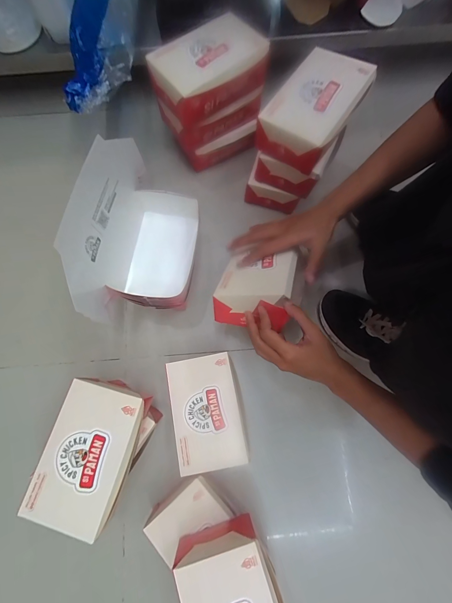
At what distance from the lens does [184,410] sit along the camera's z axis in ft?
1.44

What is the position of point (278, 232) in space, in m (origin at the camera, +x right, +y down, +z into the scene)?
(0.083, -0.109, 0.424)

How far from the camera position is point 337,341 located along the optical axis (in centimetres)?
51.7

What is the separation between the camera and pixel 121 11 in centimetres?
46.0

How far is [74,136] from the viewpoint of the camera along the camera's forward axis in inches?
25.71

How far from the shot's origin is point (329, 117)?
0.41 metres

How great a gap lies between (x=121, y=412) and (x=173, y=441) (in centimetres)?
15.7

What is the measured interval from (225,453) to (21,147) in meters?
0.84

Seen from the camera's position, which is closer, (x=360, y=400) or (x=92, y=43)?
(x=360, y=400)

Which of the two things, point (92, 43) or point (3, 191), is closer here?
point (92, 43)

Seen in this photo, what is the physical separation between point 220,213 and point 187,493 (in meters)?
0.53

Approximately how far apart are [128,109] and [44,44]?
17.5cm

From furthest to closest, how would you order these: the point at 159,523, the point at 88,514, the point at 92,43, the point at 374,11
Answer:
1. the point at 374,11
2. the point at 92,43
3. the point at 159,523
4. the point at 88,514

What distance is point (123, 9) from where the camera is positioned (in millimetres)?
462

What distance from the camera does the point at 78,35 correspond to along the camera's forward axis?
43.2cm

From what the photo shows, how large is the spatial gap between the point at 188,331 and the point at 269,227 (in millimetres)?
250

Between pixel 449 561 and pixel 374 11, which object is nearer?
pixel 449 561

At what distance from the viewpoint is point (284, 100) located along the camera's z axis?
0.42 m

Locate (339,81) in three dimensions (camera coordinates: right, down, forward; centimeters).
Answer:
(17.6, -34.1, 41.9)

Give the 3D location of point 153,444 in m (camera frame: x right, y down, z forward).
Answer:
(-0.129, 0.255, 0.481)

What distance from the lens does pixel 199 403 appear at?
0.44 meters

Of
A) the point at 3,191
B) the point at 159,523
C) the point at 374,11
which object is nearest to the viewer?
the point at 159,523

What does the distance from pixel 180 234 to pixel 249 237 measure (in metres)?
0.15
